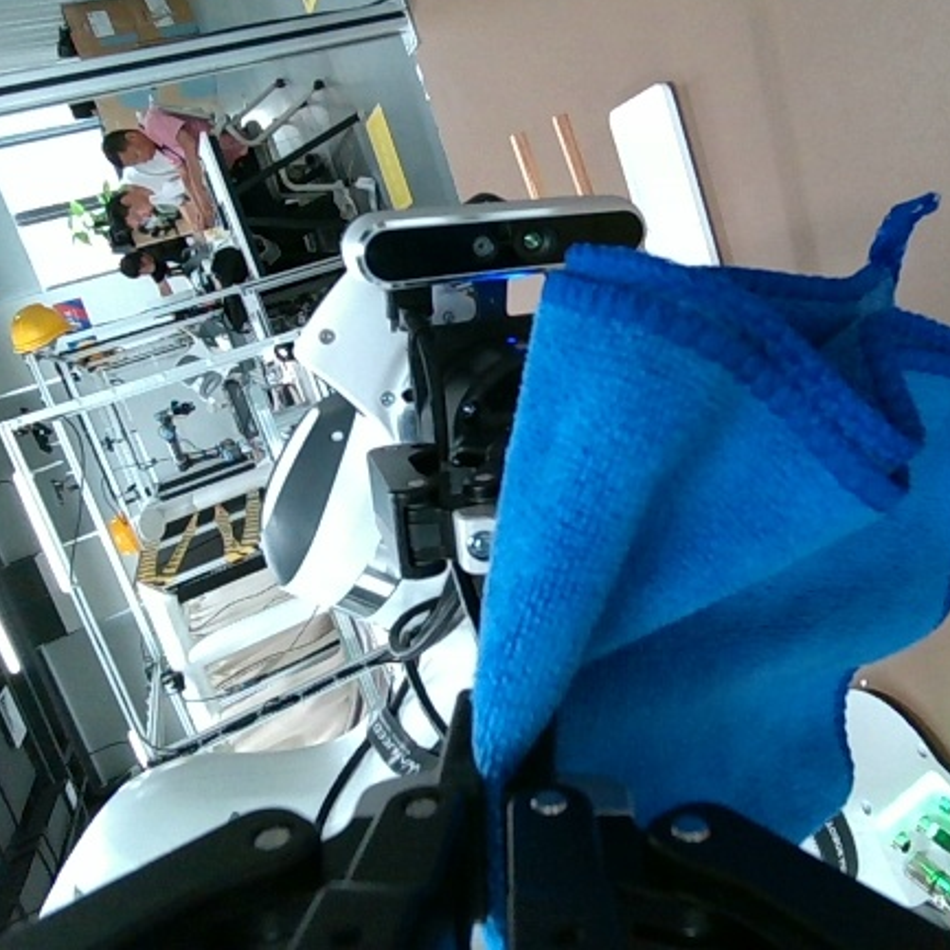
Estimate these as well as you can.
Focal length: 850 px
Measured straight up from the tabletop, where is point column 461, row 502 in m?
approximately 0.420m
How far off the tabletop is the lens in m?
approximately 0.493m
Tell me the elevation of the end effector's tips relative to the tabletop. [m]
approximately 0.456m
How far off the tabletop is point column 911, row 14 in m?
approximately 0.000m
